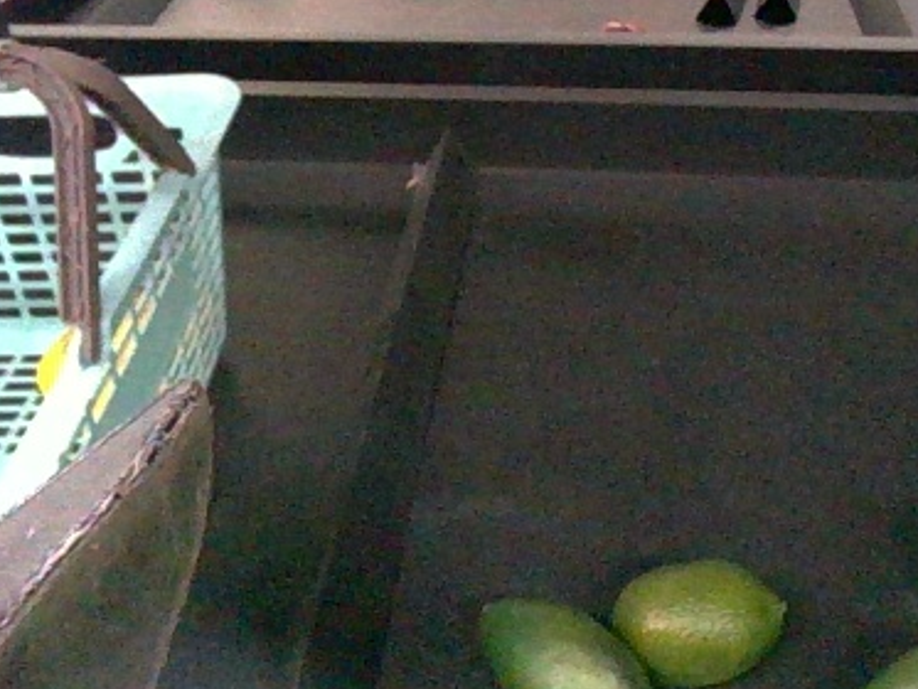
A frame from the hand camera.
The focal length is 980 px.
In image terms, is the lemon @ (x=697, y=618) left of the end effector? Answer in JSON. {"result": false}
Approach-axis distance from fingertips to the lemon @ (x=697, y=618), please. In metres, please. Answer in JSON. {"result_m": 0.232}
